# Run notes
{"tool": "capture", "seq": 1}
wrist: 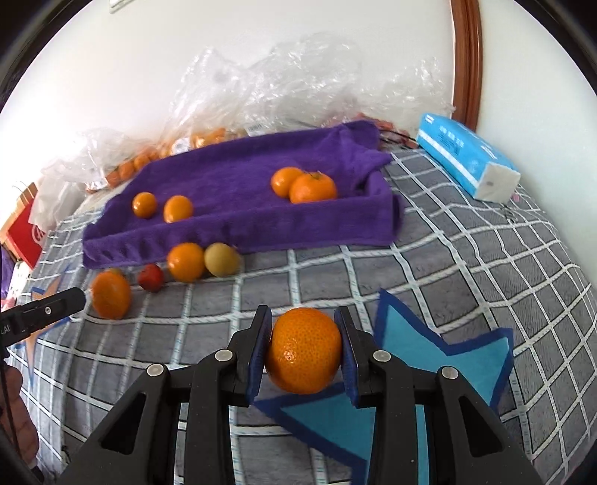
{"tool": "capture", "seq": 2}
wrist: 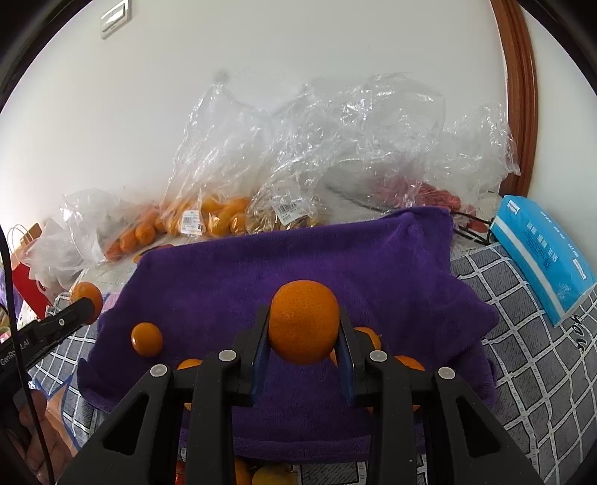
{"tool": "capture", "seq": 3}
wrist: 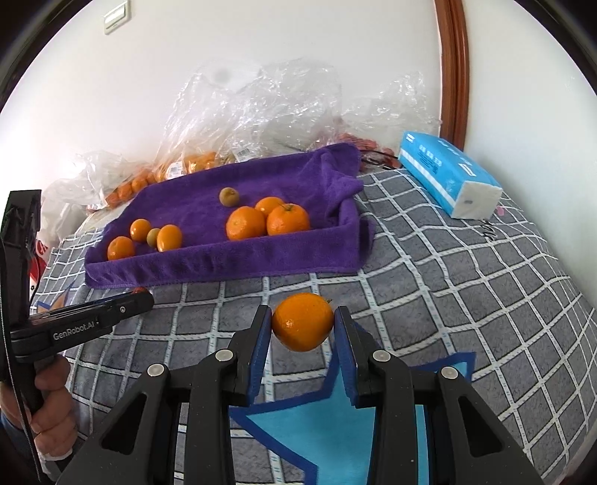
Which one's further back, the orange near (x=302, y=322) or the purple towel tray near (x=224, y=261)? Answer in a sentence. Looking at the orange near (x=302, y=322) and the purple towel tray near (x=224, y=261), the one further back is the purple towel tray.
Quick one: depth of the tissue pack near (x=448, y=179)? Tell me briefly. The tissue pack near (x=448, y=179) sits 22.2 cm from the camera.
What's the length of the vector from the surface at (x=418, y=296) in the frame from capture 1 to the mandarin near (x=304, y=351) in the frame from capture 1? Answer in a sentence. Measured point to point, the surface at (x=418, y=296) in the frame from capture 1 and the mandarin near (x=304, y=351) in the frame from capture 1 are 9.9 cm apart.
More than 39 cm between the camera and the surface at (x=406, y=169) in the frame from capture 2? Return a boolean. false
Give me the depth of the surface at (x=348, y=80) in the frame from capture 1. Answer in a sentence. The scene depth at the surface at (x=348, y=80) in the frame from capture 1 is 26.4 cm.
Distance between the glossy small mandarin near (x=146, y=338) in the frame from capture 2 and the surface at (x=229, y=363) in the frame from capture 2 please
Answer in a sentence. In the real scene, the glossy small mandarin near (x=146, y=338) in the frame from capture 2 and the surface at (x=229, y=363) in the frame from capture 2 are separated by 15.2 cm, point to point.
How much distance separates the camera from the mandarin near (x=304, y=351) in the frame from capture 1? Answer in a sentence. Along the camera's viewing axis, the mandarin near (x=304, y=351) in the frame from capture 1 is 8.5 cm out.
